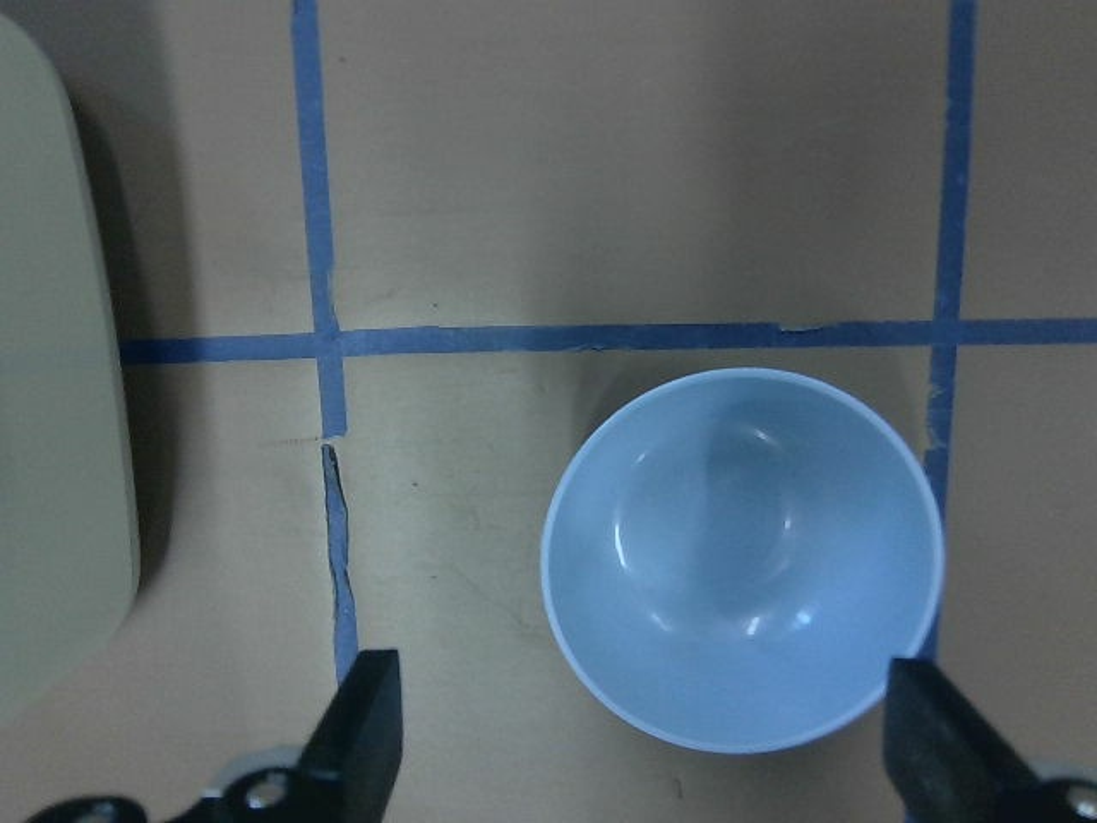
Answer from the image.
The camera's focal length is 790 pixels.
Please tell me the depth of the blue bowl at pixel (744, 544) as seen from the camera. 317 millimetres.
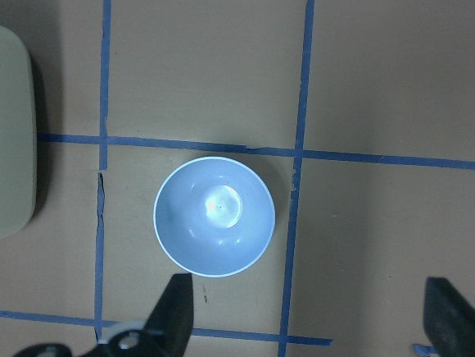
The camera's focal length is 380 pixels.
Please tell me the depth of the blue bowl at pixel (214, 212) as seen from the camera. 472 millimetres.
